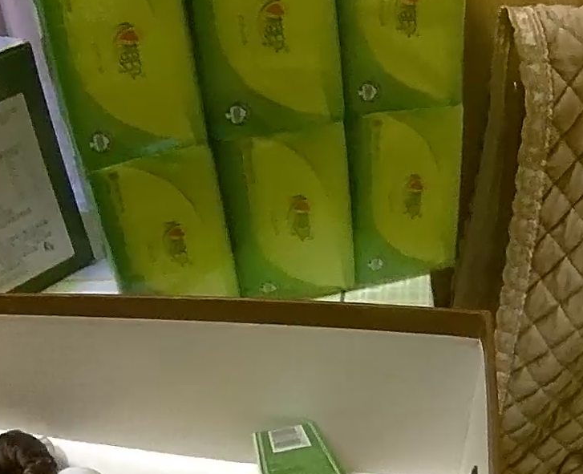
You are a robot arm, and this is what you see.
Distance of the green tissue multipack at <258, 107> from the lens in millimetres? 357 mm
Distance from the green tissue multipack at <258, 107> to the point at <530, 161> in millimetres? 213 mm
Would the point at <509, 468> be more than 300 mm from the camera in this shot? yep
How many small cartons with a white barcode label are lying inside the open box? Just one
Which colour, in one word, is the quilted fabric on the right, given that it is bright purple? Beige
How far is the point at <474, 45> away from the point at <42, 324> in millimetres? 358 mm
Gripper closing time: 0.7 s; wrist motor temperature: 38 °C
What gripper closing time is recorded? The recorded gripper closing time is 0.7 s.
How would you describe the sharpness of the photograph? The image is somewhat soft and grainy, with fine print difficult to read.
